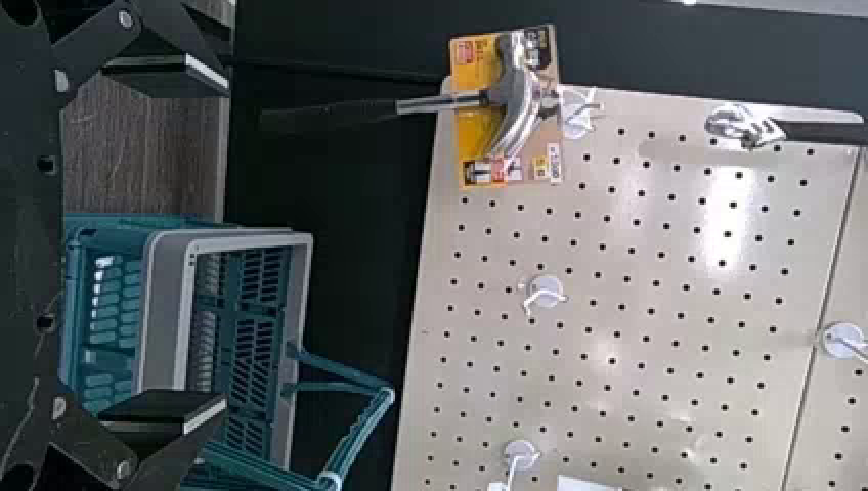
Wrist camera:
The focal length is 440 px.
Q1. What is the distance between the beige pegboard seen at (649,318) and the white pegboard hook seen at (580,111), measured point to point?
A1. 22 centimeters

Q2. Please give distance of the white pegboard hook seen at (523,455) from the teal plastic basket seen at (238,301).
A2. 35 centimeters

